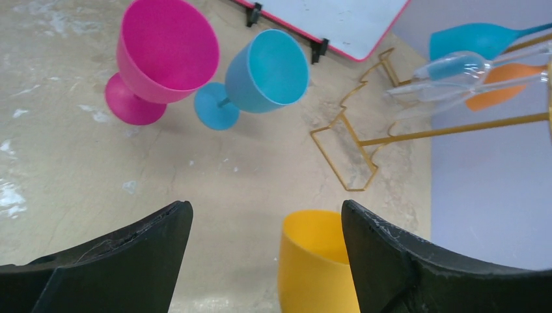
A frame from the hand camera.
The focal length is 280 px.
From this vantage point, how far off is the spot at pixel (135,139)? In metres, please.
0.361
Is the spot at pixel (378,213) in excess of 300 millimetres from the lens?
Yes
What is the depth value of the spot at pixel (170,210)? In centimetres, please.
12.3
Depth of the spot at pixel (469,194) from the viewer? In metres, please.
0.747
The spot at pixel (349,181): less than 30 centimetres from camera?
No
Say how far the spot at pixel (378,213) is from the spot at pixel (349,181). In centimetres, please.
12.5
